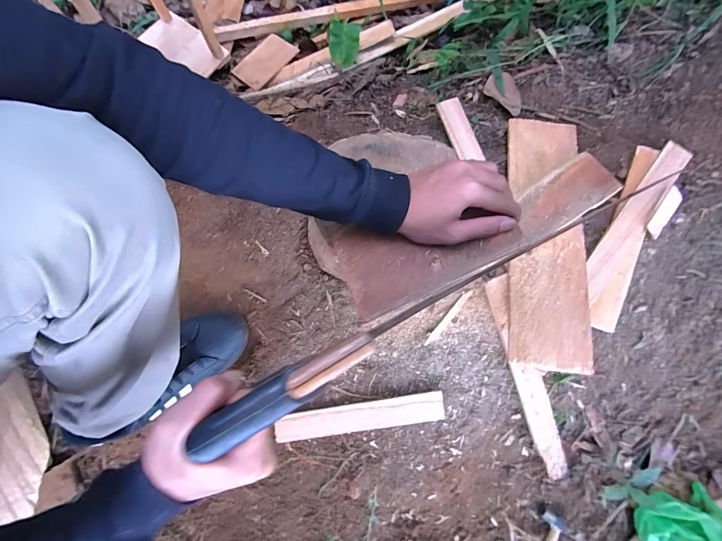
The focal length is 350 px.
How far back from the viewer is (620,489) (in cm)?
53.2

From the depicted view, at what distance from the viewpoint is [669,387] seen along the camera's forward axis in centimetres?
53.0

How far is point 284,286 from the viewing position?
0.55m

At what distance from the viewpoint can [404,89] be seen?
73.9 centimetres

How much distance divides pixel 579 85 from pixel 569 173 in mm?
198

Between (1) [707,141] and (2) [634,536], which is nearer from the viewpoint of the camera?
(1) [707,141]

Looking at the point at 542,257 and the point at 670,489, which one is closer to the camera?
the point at 542,257

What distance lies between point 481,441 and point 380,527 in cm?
20.6

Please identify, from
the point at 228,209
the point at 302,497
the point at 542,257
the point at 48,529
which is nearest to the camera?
the point at 48,529

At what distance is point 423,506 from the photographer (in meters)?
0.54

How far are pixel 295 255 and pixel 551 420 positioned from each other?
45.3 cm

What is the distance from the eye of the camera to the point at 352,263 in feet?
1.26

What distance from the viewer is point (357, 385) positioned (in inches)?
20.45

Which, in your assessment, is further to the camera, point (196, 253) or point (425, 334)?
point (196, 253)

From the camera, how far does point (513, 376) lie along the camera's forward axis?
1.681ft

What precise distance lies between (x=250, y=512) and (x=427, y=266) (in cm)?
50.5

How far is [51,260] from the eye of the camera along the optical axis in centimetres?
18.1

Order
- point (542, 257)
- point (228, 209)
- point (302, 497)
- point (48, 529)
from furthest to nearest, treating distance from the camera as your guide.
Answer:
point (228, 209) > point (302, 497) > point (542, 257) > point (48, 529)

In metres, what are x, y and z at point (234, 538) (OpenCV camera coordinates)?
(-0.203, 0.432, 0.565)

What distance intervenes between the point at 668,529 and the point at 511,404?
0.33 metres

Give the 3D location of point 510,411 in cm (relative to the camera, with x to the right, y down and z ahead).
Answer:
(22.5, 21.2, 52.8)

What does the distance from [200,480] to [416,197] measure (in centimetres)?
29.2

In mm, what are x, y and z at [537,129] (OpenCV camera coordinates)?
(293, -234, 581)
